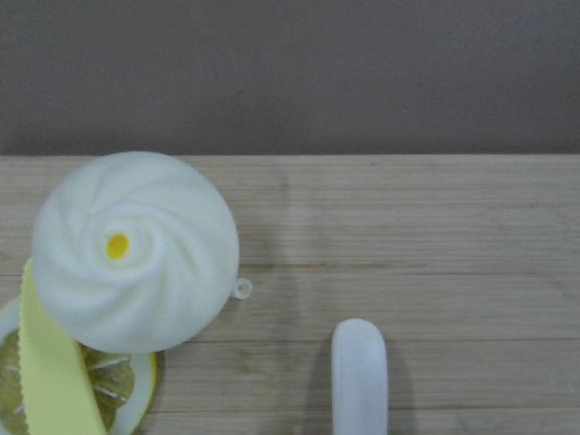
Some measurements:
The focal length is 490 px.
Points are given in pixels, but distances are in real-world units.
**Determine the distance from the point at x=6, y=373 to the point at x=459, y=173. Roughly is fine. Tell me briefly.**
Looks like 16 centimeters.

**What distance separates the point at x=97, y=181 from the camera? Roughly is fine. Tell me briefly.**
Depth: 13 centimeters.

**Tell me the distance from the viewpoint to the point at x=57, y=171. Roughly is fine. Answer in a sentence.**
The point at x=57, y=171 sits about 17 centimeters away.

